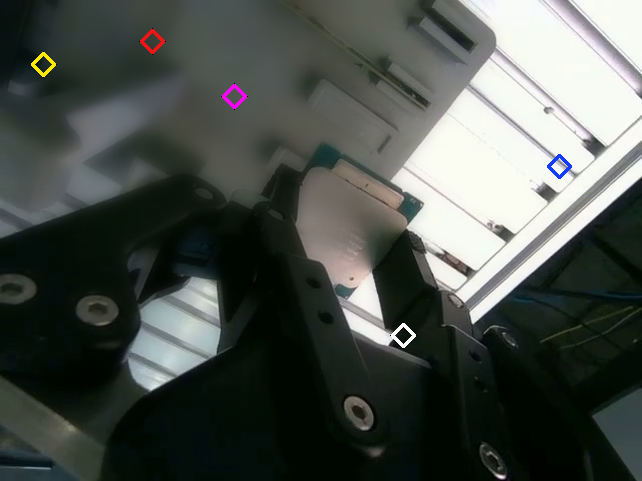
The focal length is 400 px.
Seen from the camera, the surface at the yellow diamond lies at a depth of 23.4 centimetres.
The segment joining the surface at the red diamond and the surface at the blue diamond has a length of 26.9 centimetres.
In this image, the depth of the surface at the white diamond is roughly 12.4 centimetres.
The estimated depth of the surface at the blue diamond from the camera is 26.7 centimetres.
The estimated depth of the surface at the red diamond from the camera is 22.6 centimetres.
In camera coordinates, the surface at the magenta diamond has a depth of 24.0 centimetres.
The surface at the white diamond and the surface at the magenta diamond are 18.2 centimetres apart.
